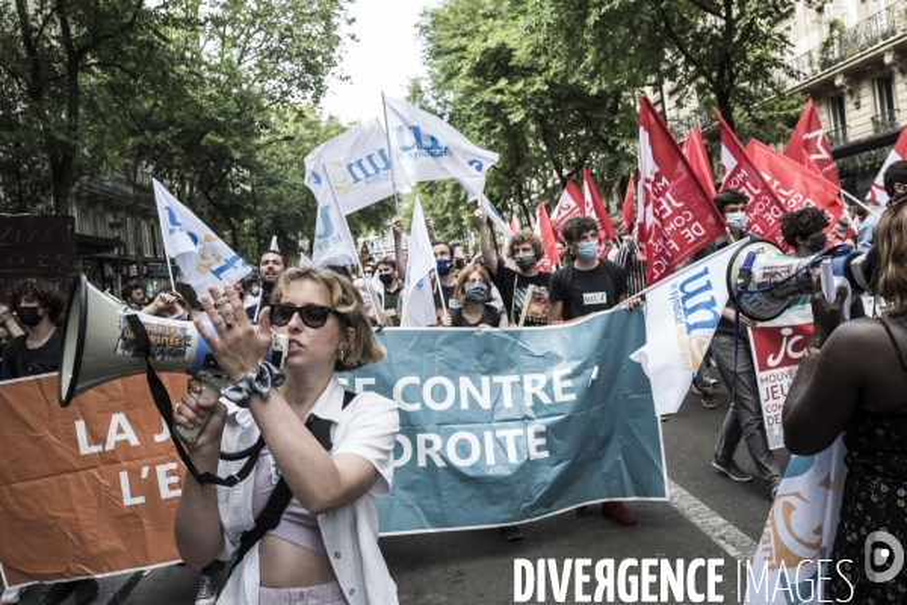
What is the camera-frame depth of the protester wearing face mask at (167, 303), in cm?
536.3
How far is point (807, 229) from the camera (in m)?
4.58
